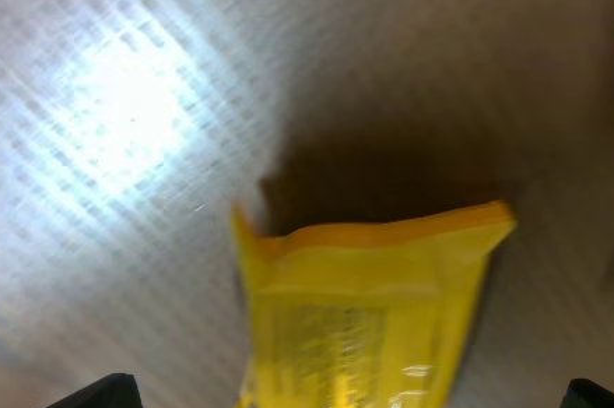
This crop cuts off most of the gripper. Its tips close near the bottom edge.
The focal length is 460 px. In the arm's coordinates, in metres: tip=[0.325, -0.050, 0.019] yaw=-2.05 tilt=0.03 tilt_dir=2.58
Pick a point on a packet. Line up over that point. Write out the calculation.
Packet: at (362, 289)
Where the gripper would land: (341, 385)
Offset right in the image ≈ 0.004 m
Offset up in the image ≈ 0.025 m
Image right, in the arm's axes = (cos(yaw), sin(yaw)) = (cos(-2.05), sin(-2.05)) = (-0.461, -0.887)
Image up, in the arm's axes = (-sin(yaw), cos(yaw)) = (0.887, -0.461)
Move = offset right · image right + offset up · image up = 0.004 · (-0.461, -0.887) + 0.025 · (0.887, -0.461) = (0.020, -0.015) m
Goal = tip + move = (0.325, -0.050) + (0.020, -0.015) = (0.345, -0.065) m
Length of the move = √(0.020² + (-0.015)²) = 0.025 m
Lined up to begin with (within 0.02 m)? 0.025 ≥ 0.02, so no
